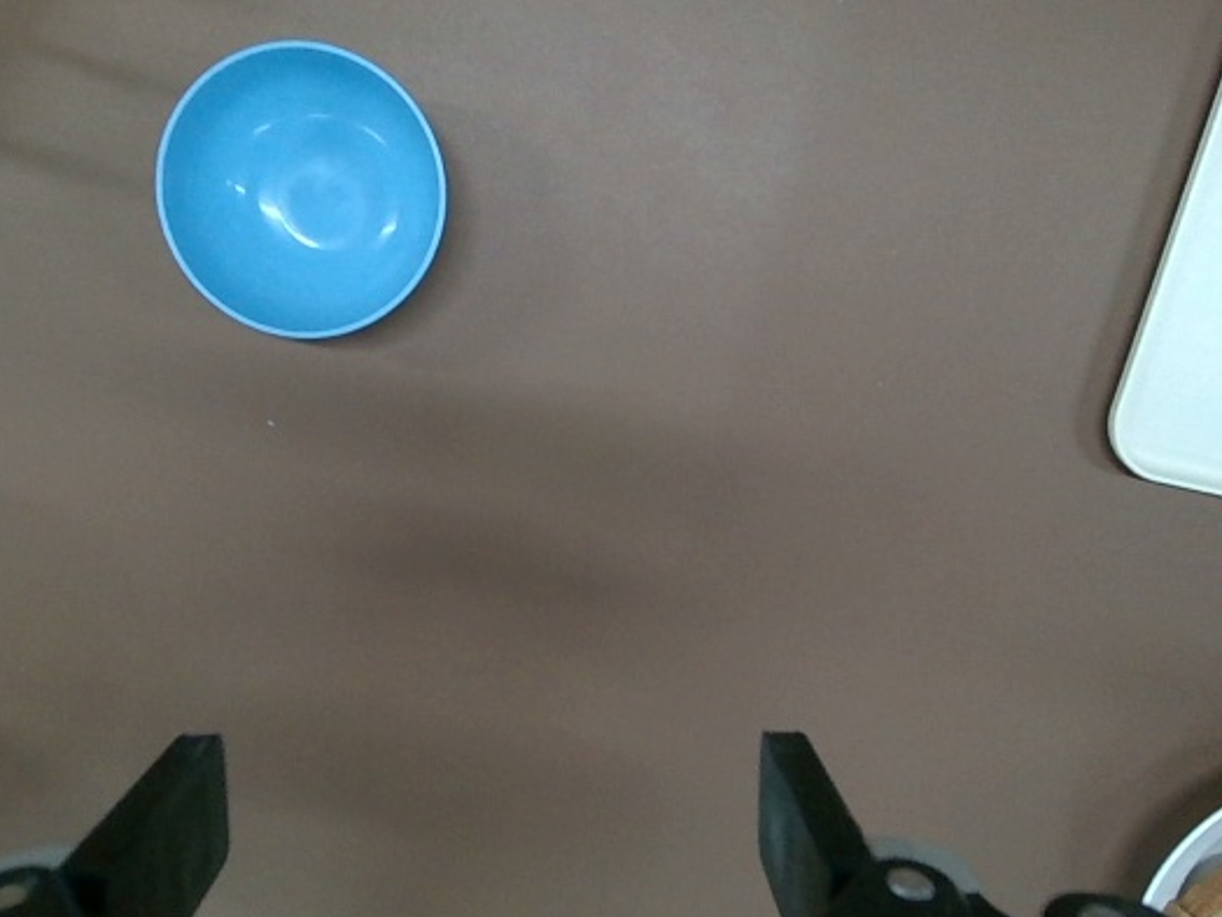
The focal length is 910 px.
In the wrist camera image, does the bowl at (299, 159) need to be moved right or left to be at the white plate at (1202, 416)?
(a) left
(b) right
b

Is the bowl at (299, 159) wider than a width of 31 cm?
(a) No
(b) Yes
a

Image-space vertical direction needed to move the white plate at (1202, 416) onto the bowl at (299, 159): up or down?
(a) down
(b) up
b

